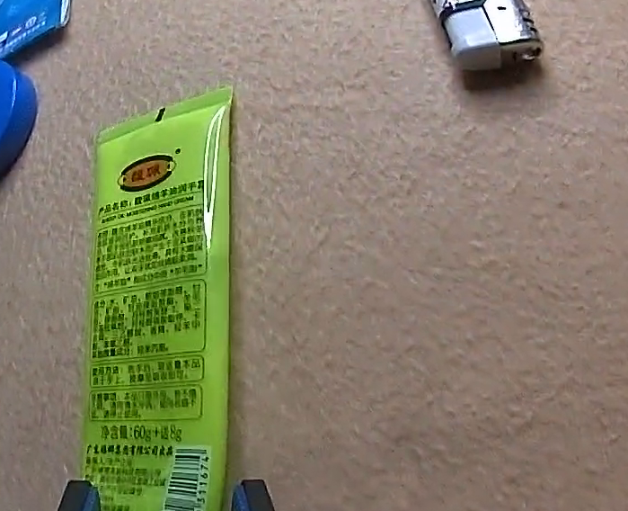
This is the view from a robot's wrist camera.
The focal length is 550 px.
| the spot at x=532, y=34 depth from viewpoint (centimetres) | 12 |
| the spot at x=518, y=376 depth value (centimetres) | 11 |
| the spot at x=50, y=174 z distance from camera (centimetres) | 17 |
